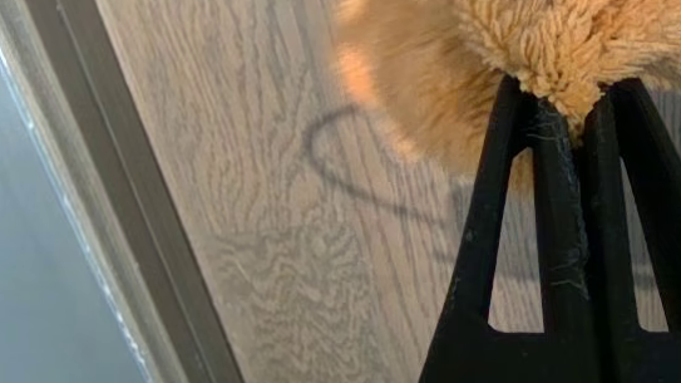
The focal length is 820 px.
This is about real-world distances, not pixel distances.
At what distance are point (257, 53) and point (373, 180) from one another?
0.112 m

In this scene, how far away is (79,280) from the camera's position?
51.8 cm

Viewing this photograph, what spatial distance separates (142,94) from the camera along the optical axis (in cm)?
54.4

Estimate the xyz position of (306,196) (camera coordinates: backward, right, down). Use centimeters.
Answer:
(-56.9, -2.1, 0.3)

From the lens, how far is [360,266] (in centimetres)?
59.5

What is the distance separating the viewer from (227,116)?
54.4cm

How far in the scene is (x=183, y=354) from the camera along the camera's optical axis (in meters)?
0.599

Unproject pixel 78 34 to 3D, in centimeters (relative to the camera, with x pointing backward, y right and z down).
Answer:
(-49.6, -14.6, -9.0)

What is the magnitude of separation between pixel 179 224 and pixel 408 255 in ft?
0.516

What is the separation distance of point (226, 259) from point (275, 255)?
0.118ft

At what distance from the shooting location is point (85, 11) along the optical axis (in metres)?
0.505

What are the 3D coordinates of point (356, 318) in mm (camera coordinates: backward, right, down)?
(-622, 14, 93)

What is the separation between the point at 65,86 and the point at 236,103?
0.325 ft

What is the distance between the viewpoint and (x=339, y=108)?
0.525 meters

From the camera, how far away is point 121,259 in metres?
0.541

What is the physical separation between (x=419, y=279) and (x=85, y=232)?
0.218 m

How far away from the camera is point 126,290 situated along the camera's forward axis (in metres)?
0.550
